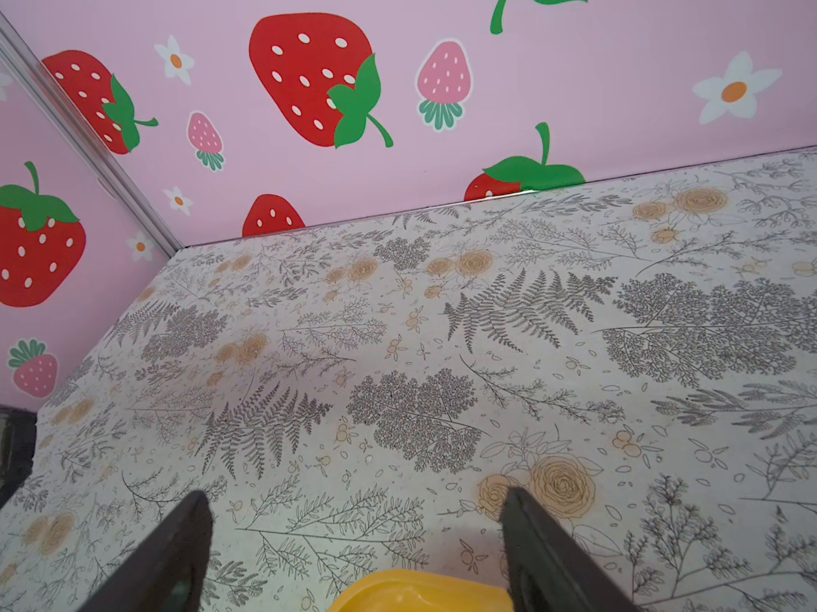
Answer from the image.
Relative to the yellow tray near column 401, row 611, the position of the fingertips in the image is higher.
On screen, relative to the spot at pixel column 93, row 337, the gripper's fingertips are lower.
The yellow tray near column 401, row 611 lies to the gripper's right.
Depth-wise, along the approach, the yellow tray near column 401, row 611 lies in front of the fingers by 61 millimeters.
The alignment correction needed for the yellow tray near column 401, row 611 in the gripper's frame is 27 millimeters right and 166 millimeters down.
